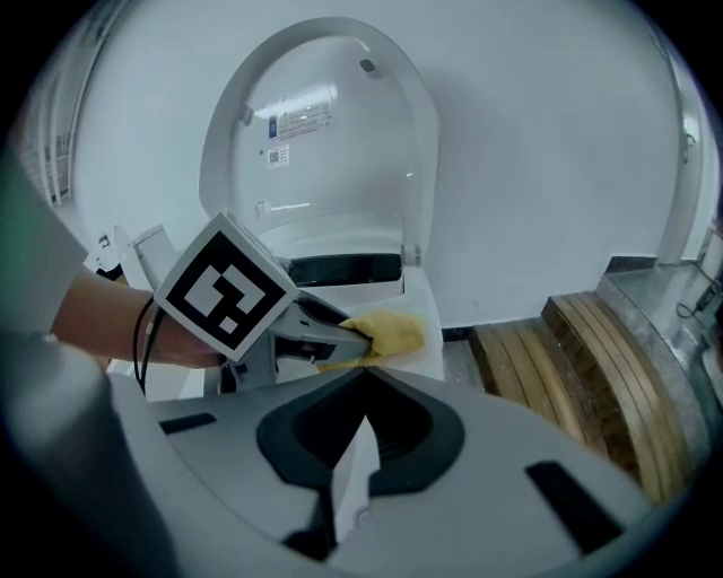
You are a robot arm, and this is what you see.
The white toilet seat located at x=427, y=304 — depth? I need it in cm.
22.4 cm
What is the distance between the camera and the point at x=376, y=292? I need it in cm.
24.4 cm
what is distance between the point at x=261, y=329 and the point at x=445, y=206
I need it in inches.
18.2 in
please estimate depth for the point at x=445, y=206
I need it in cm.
39.3 cm
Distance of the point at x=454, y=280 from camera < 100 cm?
yes
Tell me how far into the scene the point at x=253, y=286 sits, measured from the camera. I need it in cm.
8.5 cm
